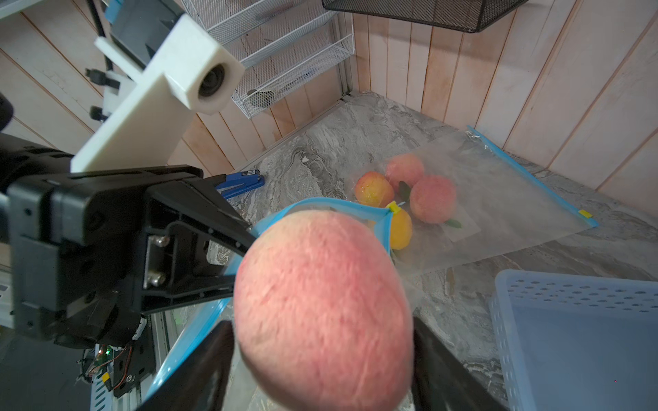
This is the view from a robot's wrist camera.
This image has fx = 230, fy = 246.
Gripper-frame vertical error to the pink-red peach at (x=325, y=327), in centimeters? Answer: 2.5 up
